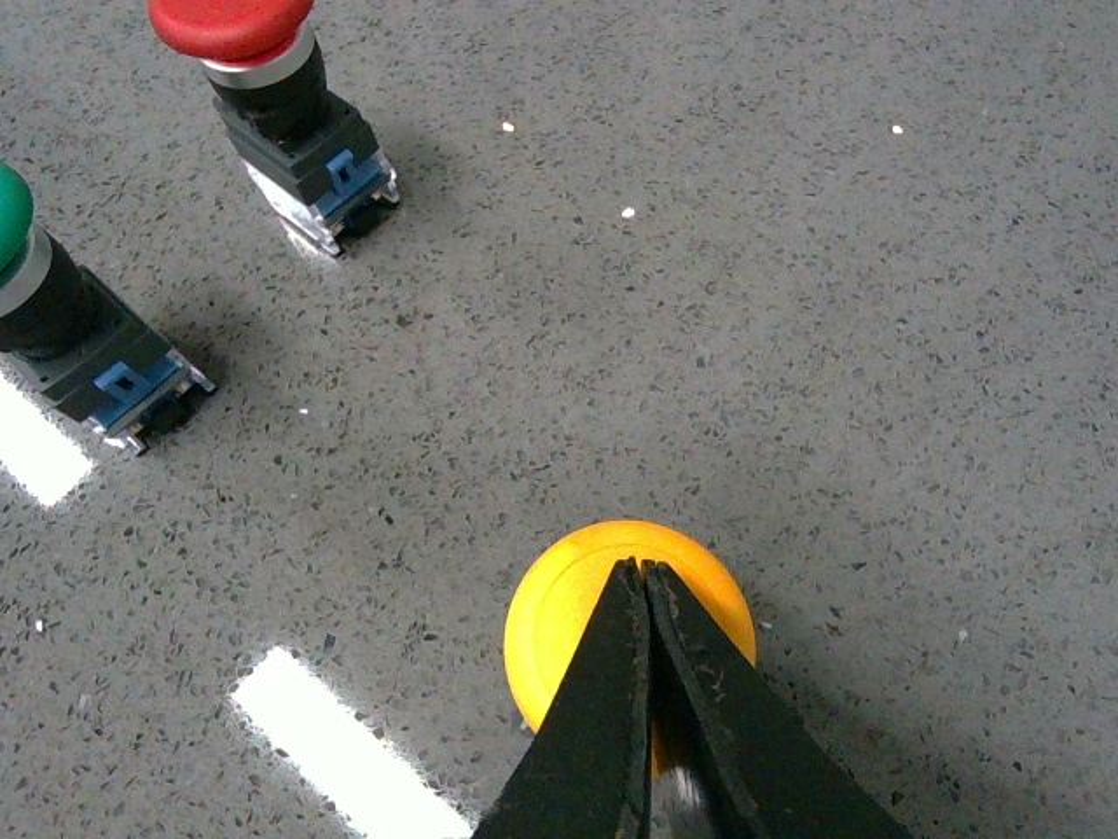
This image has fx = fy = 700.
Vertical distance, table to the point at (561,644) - 76 millimetres
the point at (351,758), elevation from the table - 0 millimetres
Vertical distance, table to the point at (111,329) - 40 millimetres
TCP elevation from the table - 82 millimetres
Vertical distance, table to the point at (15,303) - 61 millimetres
